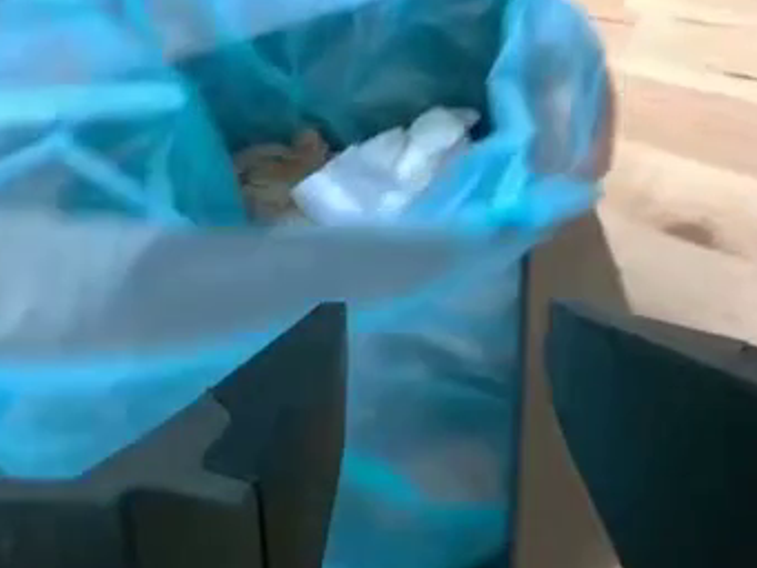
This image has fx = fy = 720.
* **fingertip-to-bag seen at 180,25 displacement:** left 0.08 m, up 0.03 m and forward 0.15 m
